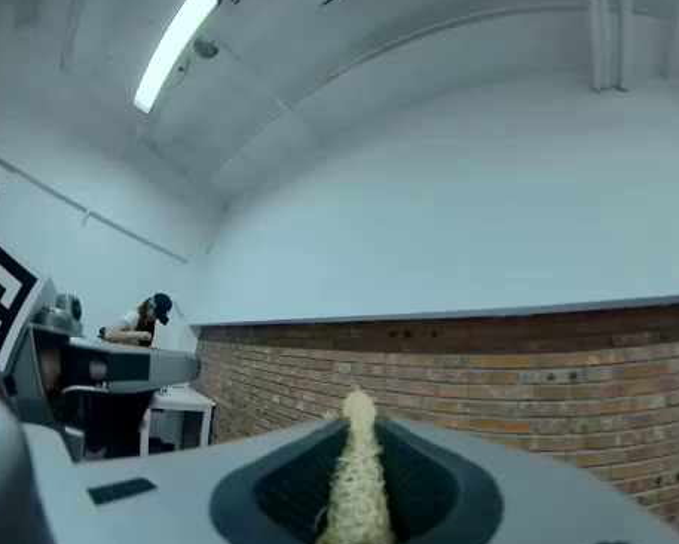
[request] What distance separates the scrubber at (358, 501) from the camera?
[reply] ~6.5 cm.
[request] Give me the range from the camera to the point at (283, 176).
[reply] ~218.8 cm.
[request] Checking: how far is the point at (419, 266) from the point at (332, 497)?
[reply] ~88.4 cm.
